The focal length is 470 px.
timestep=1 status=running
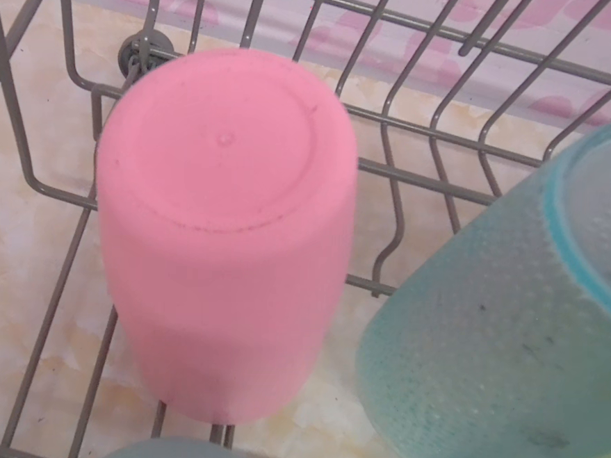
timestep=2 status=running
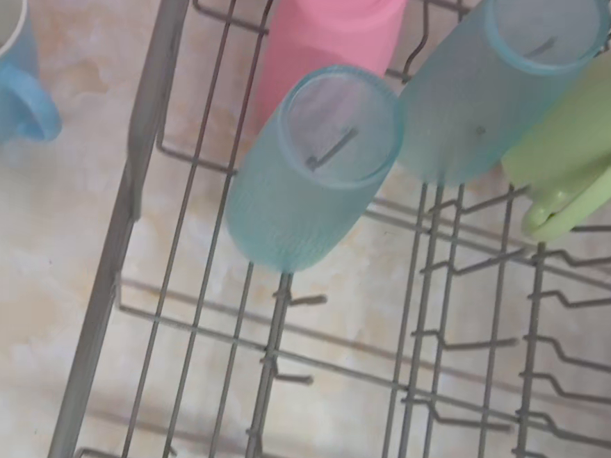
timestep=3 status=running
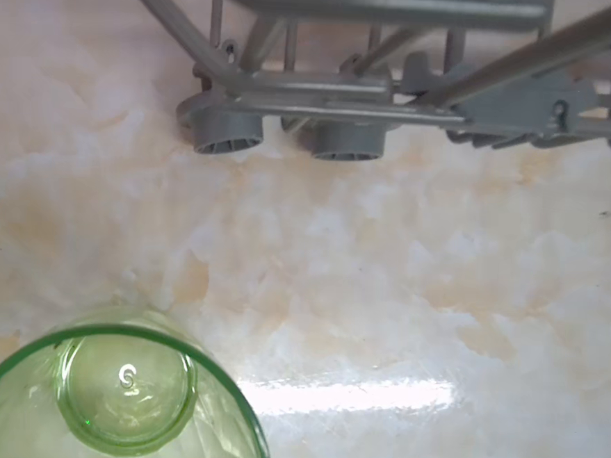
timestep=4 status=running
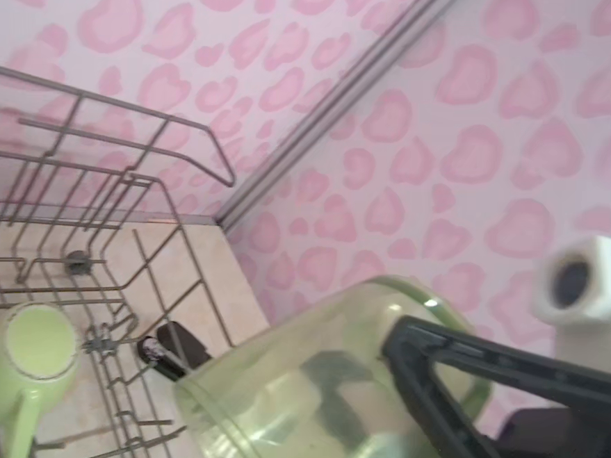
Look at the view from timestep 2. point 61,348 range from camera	289 millimetres
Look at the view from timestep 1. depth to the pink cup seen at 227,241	97 millimetres
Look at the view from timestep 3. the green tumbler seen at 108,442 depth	180 millimetres
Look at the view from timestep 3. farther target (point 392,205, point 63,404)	Point 392,205
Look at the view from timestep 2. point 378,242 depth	401 millimetres
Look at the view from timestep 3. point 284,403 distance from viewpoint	210 millimetres
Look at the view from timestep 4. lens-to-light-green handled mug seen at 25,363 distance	276 millimetres
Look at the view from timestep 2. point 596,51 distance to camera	293 millimetres
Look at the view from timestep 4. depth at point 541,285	251 millimetres
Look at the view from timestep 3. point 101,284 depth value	183 millimetres
